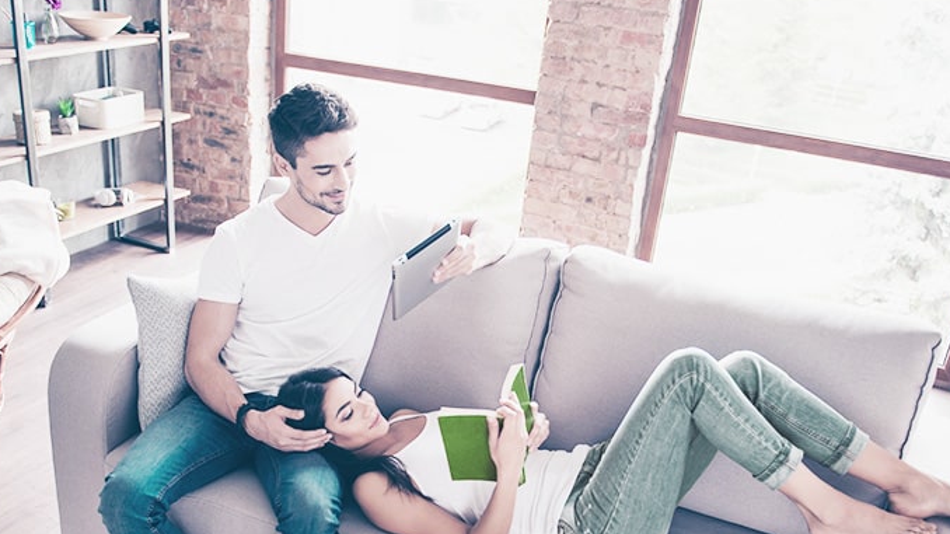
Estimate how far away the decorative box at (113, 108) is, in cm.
404.3
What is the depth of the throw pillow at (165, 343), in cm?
208.0
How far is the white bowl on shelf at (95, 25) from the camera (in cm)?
379.5
